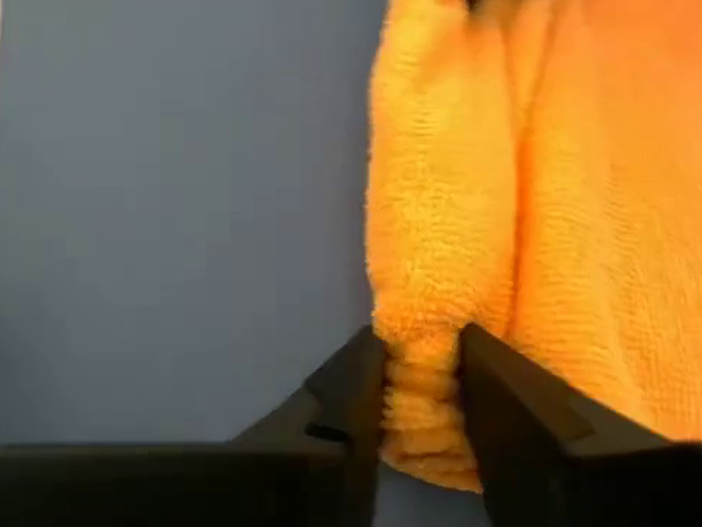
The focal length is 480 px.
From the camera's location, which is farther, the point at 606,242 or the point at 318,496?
the point at 606,242

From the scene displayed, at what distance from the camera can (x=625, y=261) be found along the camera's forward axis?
0.364 feet

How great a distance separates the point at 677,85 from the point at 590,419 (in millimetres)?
111

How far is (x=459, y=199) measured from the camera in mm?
107

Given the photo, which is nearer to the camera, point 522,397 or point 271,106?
point 522,397

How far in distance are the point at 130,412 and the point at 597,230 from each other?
0.111 metres

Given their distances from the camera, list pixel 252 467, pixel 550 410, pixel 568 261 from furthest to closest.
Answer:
1. pixel 568 261
2. pixel 550 410
3. pixel 252 467

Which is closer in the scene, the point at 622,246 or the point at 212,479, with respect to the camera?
the point at 212,479

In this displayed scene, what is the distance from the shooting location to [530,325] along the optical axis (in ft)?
0.329

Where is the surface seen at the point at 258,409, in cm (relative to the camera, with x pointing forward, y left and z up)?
(9.5, 1.8, -2.9)

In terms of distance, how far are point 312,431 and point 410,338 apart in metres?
0.037

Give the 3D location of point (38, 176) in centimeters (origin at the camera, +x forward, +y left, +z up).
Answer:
(12.6, 8.2, 2.3)

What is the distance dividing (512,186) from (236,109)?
7.6 cm

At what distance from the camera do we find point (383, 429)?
0.091 meters

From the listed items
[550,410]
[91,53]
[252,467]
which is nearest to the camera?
[252,467]

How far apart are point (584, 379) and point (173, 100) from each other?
125 mm

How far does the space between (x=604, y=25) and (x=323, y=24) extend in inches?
3.18

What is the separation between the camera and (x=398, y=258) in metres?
0.100

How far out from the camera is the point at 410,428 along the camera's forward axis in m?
0.090

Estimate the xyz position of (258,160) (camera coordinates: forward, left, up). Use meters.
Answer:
(0.121, 0.023, 0.026)

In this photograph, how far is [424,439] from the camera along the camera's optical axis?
0.295 feet

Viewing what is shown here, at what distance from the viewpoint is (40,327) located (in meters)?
0.107

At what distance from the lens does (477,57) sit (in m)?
0.127
